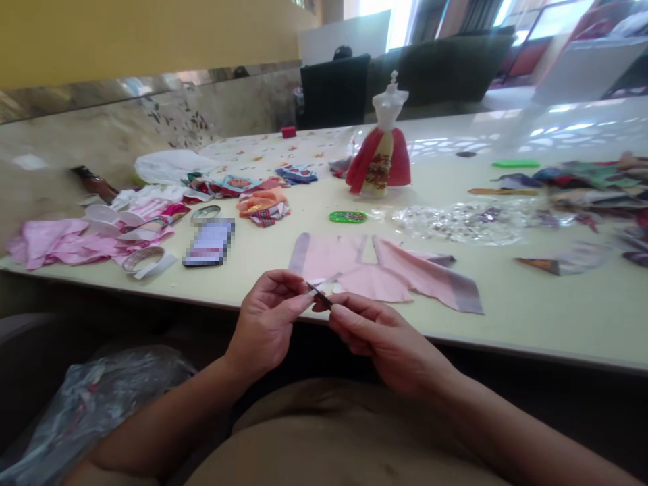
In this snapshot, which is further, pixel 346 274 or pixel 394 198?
pixel 394 198

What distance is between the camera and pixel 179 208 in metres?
0.517

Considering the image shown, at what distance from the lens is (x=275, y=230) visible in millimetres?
450

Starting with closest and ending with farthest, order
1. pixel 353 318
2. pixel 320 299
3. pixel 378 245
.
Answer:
pixel 353 318
pixel 320 299
pixel 378 245

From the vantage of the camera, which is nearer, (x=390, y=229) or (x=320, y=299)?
(x=320, y=299)

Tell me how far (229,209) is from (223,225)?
8.7 cm

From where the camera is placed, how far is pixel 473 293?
0.315 metres

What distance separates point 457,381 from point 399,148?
482mm

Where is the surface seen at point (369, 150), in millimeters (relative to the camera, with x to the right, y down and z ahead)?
(87, -249, 456)

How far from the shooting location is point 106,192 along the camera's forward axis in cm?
57.3

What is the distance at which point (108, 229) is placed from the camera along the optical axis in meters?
0.442

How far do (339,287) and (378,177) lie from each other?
1.118 feet

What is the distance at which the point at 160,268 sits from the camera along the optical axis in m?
0.362

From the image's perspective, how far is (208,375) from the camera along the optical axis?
181 mm

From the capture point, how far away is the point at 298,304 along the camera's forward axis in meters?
0.200

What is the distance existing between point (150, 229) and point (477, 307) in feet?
2.071

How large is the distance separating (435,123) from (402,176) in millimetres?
1177

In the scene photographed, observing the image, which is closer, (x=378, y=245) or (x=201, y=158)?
(x=378, y=245)

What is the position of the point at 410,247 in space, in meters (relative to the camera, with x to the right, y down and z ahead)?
(0.143, 0.012, 0.390)

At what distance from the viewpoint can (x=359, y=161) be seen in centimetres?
47.3

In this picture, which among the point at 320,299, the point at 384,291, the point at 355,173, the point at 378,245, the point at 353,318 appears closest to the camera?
the point at 353,318

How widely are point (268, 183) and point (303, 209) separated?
163mm

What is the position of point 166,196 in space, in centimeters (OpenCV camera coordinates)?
(-48.2, -19.1, 57.7)
